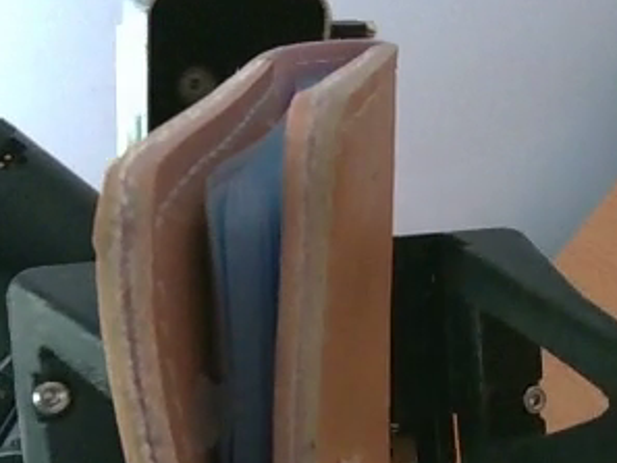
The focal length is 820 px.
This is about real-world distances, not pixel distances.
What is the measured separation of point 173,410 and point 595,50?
0.675 metres

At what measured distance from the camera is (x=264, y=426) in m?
0.067

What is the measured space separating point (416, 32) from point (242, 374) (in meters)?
0.624

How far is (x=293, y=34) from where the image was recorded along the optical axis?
0.189m

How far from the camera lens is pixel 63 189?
0.251m

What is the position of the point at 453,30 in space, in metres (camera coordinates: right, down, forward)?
(0.112, -0.156, 0.662)

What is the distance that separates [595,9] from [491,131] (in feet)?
0.393

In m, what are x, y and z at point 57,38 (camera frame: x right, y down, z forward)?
(-0.192, -0.147, 0.621)

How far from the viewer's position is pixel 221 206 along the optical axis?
0.216ft

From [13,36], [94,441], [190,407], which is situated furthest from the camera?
[13,36]

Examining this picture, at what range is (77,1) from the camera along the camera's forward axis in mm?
615

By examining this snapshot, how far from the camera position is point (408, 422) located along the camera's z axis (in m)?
0.207

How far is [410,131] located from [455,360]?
1.642 ft

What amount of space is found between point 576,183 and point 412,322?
0.538m

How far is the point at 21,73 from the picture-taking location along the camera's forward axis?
0.625 meters

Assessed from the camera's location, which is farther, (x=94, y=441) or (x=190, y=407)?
(x=94, y=441)

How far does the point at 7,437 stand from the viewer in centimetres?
29.9

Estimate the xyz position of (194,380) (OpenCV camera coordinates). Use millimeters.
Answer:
(-9, 12, 63)

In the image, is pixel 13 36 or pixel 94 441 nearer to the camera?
pixel 94 441

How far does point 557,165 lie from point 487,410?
541mm

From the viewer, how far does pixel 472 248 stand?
0.185 meters

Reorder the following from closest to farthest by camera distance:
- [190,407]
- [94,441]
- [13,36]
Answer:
[190,407], [94,441], [13,36]
